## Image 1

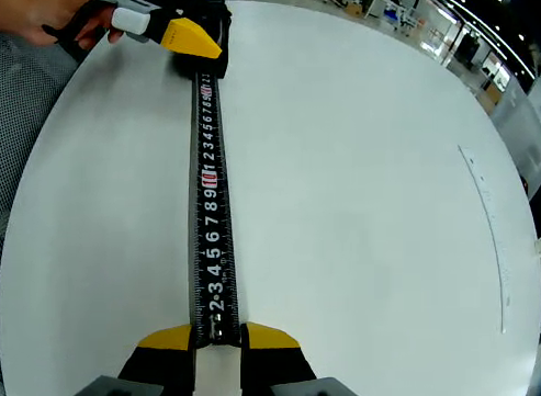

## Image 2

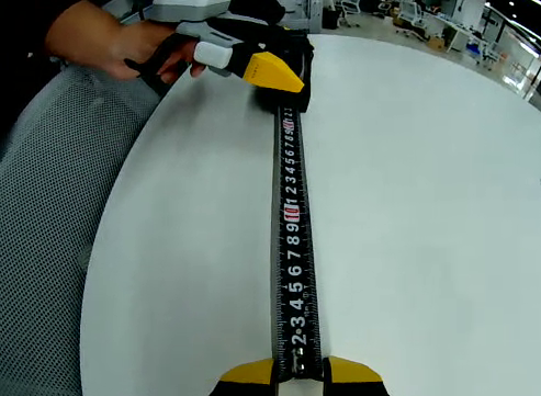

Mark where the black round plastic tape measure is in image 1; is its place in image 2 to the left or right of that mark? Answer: right
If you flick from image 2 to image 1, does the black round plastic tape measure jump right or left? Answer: left
